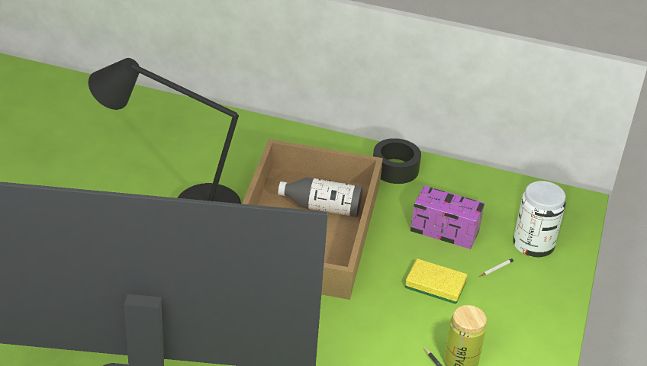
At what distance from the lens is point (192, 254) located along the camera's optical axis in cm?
173.1

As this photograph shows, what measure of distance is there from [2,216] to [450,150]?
50.94 inches

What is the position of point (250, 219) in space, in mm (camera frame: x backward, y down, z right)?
(-1677, 55, -110)

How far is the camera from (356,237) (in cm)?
224.5

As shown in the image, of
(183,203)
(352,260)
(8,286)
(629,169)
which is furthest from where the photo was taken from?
(629,169)

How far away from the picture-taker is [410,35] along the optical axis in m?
2.56

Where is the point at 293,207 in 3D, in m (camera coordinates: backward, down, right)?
(-2.420, 0.052, -0.066)

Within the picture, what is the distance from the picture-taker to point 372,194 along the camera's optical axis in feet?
7.73

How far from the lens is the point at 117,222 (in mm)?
1701

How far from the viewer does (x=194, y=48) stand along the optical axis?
2.77m

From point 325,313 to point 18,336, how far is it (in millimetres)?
600

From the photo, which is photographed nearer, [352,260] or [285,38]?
[352,260]

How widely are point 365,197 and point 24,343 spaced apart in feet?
2.83

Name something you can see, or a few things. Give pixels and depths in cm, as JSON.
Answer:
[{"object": "sponge", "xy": [436, 280], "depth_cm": 223.2}, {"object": "box", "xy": [447, 216], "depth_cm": 232.2}]

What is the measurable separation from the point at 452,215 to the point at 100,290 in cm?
82.4

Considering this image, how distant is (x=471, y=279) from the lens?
2.28 metres

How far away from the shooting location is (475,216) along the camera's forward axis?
2311mm

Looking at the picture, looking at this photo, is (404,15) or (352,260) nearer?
(352,260)
